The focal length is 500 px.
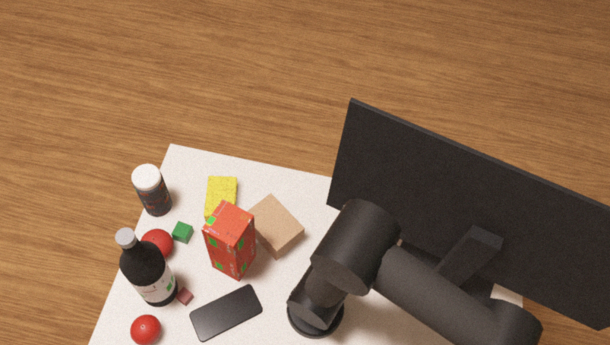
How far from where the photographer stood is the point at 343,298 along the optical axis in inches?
36.67

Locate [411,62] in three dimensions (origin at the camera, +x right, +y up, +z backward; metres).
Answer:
(0.556, 0.574, -2.606)

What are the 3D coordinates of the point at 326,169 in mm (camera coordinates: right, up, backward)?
(96, 12, -2256)

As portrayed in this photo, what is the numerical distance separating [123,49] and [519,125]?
2.019m

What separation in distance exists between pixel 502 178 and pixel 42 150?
2.074m

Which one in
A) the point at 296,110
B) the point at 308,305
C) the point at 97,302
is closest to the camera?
the point at 308,305

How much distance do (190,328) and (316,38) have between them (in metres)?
1.945

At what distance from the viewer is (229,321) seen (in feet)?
3.382

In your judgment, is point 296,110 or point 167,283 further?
point 296,110

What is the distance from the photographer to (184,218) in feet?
3.759

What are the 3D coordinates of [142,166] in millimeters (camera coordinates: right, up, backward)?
(-339, 12, -1039)

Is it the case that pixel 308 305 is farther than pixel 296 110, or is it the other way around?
pixel 296 110

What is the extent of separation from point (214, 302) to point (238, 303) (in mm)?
49

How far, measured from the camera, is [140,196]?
3.462ft

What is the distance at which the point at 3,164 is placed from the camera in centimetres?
216.5

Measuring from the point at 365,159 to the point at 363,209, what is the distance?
0.208m

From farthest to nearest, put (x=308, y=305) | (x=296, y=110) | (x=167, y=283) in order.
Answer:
(x=296, y=110), (x=167, y=283), (x=308, y=305)

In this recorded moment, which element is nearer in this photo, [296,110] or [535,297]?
[535,297]

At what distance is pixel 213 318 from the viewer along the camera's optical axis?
103.3cm

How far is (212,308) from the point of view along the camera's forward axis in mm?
1042

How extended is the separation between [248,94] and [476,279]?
160.5cm

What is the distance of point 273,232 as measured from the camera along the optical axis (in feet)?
3.528

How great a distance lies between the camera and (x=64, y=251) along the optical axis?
199.4 cm
